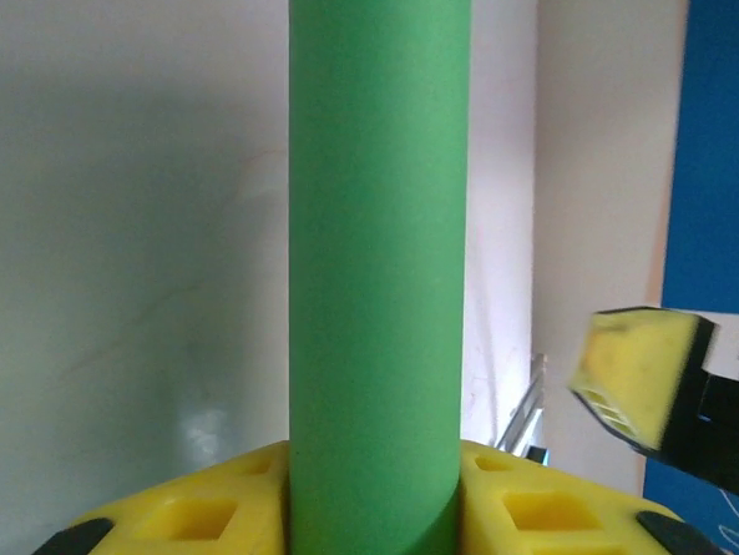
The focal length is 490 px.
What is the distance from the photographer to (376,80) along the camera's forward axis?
6.0cm

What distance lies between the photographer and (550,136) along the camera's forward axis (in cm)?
56.2

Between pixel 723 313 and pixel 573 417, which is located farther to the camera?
pixel 573 417

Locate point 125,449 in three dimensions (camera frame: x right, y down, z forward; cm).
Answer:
(-6.7, 4.7, 13.3)

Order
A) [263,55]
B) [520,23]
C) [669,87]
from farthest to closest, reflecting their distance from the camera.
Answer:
[669,87]
[520,23]
[263,55]

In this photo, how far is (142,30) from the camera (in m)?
0.129

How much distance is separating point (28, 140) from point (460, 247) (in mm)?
100

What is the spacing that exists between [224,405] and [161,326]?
0.128 ft

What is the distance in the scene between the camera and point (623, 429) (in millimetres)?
196

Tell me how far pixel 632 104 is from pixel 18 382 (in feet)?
1.903

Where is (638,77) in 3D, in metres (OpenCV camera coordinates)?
(0.279, -0.207, 0.508)

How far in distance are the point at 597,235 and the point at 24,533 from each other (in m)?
0.578

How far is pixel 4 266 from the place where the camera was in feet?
0.346

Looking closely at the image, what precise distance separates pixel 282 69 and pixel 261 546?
160mm

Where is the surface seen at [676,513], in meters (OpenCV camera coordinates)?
(0.371, 0.285, 0.587)

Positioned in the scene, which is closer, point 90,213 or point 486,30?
point 90,213

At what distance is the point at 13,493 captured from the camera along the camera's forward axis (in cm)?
11.0

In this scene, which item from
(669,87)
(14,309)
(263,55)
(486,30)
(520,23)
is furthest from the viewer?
(669,87)

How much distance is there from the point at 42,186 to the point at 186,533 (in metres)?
0.085

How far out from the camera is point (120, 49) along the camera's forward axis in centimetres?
12.4

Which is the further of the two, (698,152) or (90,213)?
(698,152)

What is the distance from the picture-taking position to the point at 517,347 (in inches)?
20.06

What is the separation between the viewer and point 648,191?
0.530 meters
